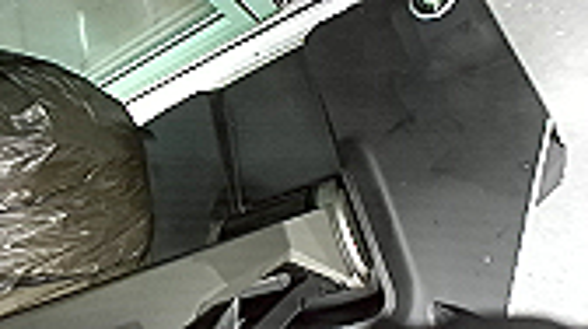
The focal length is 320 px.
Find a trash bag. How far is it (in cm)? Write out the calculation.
Location: (75, 208)
Opposite edges: (75, 75), (75, 278)
Apparent span = 278 - 75 = 203 px
True span ≈ 21.0 cm
Distance = focal length · true span / apparent span = 320 · 21.0 / 203 = 33.1 cm
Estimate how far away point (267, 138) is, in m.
0.500
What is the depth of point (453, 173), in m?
0.383
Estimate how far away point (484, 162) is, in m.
0.372
